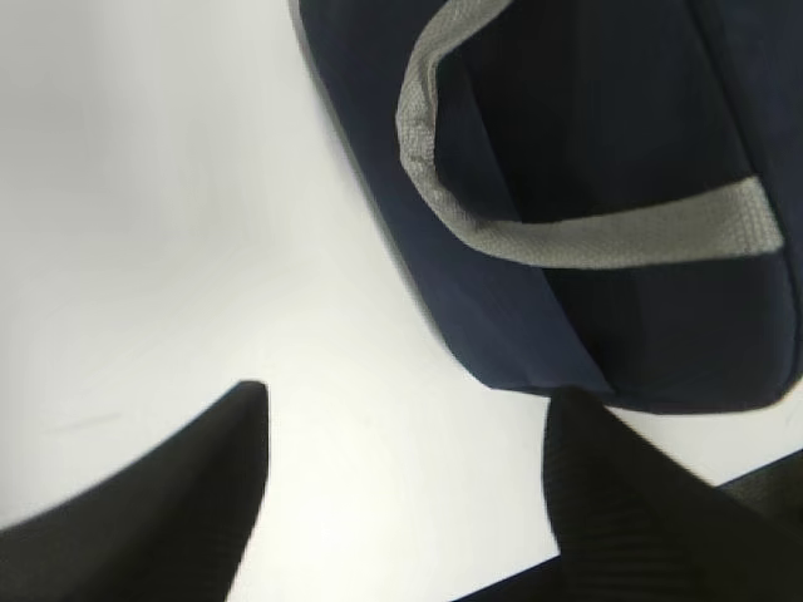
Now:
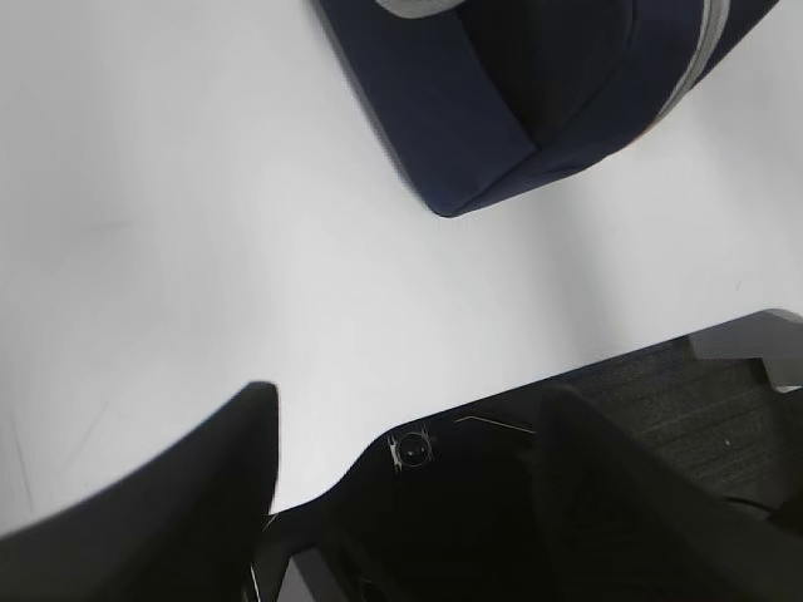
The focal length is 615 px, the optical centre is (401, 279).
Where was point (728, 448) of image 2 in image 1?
hidden
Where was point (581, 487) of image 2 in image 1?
on the gripper
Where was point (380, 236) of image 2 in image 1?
[411, 404]
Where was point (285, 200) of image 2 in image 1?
[306, 371]
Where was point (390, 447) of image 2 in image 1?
hidden
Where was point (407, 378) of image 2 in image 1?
[439, 565]
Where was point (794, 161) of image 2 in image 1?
out of view
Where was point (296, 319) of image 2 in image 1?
[319, 510]
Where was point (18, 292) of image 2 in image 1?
out of view
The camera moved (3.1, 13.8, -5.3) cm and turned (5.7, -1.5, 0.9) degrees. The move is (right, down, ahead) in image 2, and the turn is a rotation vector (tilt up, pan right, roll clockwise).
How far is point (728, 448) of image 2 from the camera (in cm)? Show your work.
In image 1: hidden, so can't triangulate
Estimated depth ≈ 132.6 cm
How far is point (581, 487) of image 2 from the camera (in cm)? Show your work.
In image 1: it moves with the camera, so can't triangulate
Estimated depth ≈ 9.5 cm
